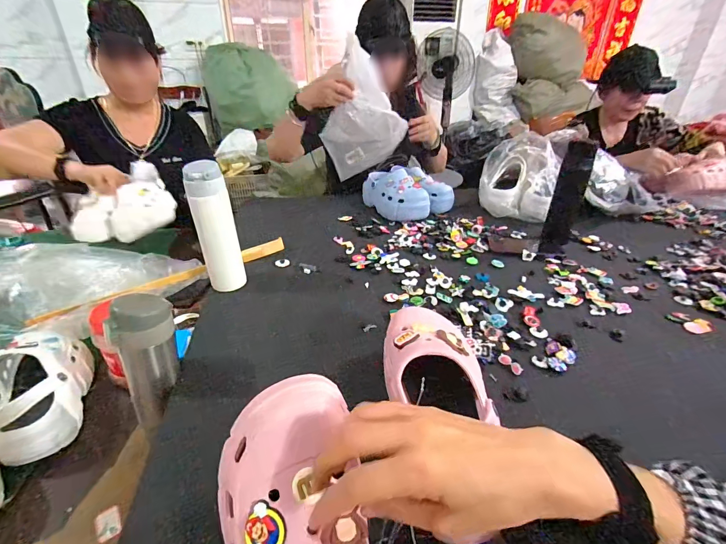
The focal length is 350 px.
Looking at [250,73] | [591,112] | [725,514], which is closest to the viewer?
[725,514]

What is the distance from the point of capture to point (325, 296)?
2.127ft

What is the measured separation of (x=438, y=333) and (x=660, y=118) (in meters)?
1.490

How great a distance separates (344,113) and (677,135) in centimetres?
119.2

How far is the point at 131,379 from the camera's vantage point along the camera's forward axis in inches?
17.50

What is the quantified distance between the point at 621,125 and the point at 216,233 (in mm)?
1461

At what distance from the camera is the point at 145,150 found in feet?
3.708

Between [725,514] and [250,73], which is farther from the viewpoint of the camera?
[250,73]

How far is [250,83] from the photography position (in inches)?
96.57

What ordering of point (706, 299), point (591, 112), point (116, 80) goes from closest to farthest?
point (706, 299) < point (116, 80) < point (591, 112)

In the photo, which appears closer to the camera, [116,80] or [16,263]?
[16,263]

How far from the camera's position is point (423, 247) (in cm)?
80.9

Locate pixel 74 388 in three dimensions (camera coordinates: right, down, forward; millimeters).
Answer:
(-427, 173, 519)

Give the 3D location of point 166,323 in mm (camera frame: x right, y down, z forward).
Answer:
(-248, 65, 442)

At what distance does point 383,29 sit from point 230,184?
6.319 ft

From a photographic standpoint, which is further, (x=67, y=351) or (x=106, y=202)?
(x=106, y=202)

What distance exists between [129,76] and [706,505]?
1312 millimetres

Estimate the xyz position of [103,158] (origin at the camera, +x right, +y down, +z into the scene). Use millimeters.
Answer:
(-814, -358, 1102)

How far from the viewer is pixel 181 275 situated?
0.705 m

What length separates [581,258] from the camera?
0.764 m

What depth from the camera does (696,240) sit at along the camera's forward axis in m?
0.869

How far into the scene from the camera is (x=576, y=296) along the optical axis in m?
0.639

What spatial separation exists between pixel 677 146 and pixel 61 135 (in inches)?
80.49
